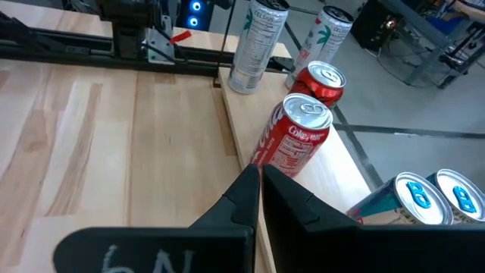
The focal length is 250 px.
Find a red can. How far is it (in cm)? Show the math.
Position in the image: (297, 129)
Edge pixels: (267, 122), (318, 147)
Apparent size = √((318 - 267)² + (147 - 122)²) = 57 px
Actual size ≈ 6.0 cm
Distance = focal length × actual size / apparent size = 250 × 6.0 / 57 = 26.3 cm
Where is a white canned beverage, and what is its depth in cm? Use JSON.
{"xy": [267, 15], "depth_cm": 34.2}
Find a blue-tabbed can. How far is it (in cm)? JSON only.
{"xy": [408, 202], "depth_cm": 20.1}
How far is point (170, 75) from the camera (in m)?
0.493
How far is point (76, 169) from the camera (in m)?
0.321
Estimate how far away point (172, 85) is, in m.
0.477
